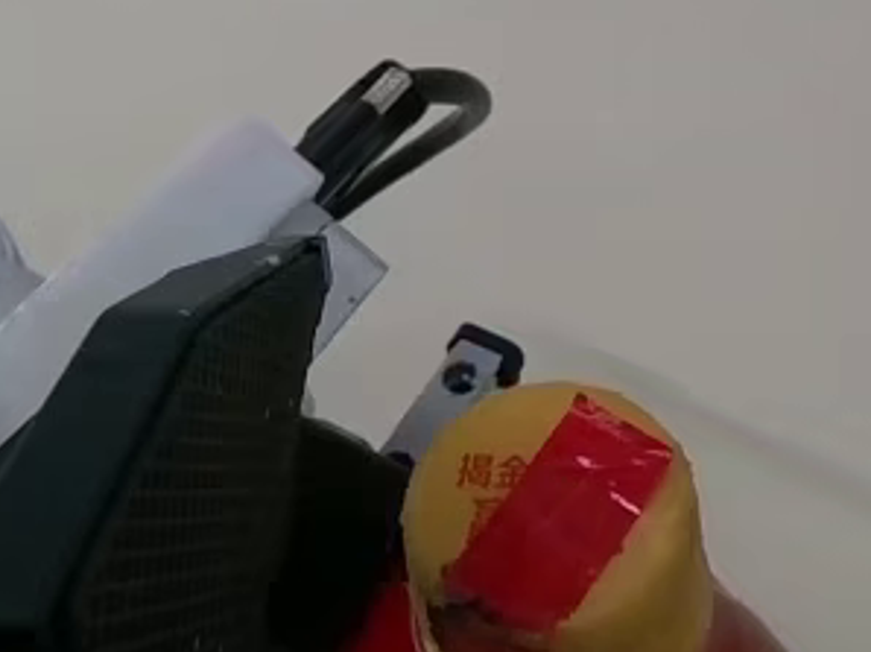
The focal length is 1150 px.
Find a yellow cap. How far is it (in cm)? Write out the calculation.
Location: (626, 644)
Opposite edges: (409, 584), (701, 536)
Apparent span = √((701 - 409)² + (584 - 536)²) = 296 px
Actual span ≈ 2.7 cm
Depth = focal length · actual span / apparent span = 1150 · 2.7 / 296 = 10.5 cm
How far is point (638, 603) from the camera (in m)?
0.10
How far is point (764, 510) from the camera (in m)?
0.29
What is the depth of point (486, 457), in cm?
10.9
